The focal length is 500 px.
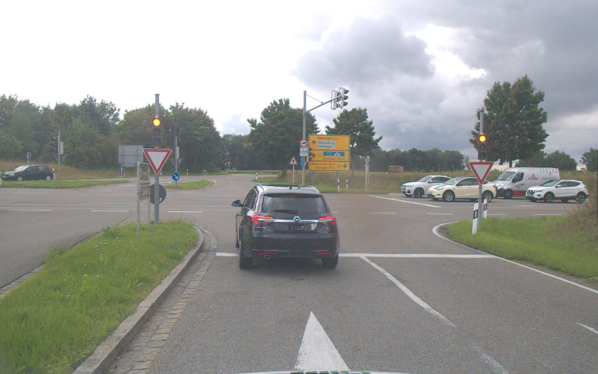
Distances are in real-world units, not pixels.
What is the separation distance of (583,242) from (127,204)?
753 inches

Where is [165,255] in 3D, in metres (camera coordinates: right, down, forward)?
(-2.42, 1.19, 8.78)

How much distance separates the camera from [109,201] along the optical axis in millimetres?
25551

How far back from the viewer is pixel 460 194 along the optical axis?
33.6 m

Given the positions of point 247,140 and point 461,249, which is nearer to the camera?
point 461,249

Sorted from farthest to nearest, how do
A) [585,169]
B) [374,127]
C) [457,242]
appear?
[585,169] → [374,127] → [457,242]

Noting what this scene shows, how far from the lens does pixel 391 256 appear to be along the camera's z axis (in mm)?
10899

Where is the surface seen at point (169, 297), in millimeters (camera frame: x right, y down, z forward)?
(-1811, 1461, 6791)

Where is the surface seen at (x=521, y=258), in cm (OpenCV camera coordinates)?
(471, 154, 1090)

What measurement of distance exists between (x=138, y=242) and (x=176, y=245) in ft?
2.39

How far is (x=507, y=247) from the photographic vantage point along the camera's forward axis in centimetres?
1171

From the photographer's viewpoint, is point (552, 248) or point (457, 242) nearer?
point (552, 248)

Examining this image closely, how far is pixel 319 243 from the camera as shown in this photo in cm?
842

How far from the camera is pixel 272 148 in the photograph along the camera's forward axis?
69.0m

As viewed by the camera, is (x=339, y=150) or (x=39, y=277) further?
(x=339, y=150)

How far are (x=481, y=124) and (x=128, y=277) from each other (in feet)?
166

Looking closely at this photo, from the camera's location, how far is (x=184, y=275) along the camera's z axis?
319 inches

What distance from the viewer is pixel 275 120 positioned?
237ft

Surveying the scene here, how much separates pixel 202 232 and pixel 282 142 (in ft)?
181

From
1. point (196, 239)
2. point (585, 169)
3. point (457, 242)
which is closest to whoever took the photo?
point (196, 239)

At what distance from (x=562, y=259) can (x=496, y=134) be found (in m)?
43.7

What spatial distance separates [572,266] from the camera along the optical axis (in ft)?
30.4

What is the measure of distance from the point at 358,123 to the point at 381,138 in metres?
3.66
